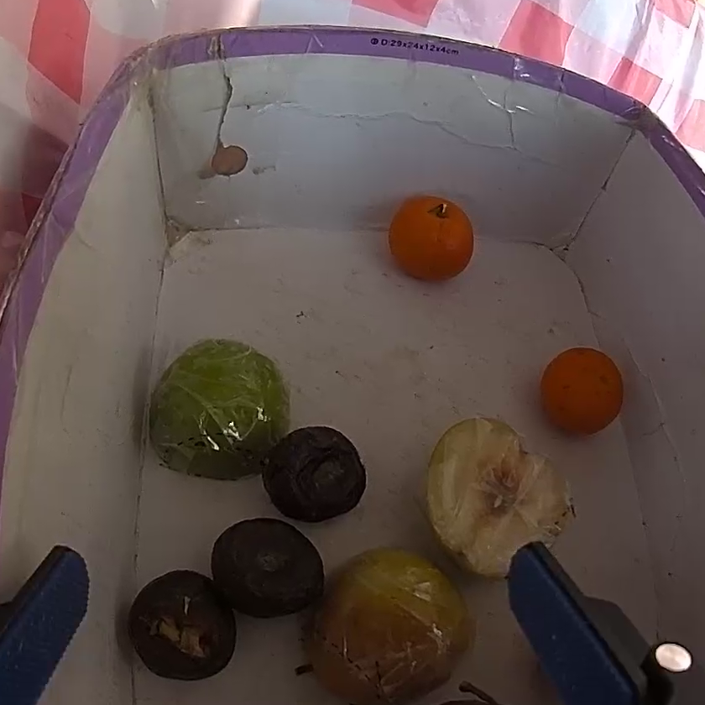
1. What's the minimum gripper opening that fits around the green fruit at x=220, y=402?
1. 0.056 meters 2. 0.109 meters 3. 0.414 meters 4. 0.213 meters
1.
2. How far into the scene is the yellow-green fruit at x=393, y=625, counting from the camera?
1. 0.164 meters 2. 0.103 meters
1.
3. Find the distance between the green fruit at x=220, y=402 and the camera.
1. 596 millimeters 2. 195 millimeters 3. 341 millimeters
2.
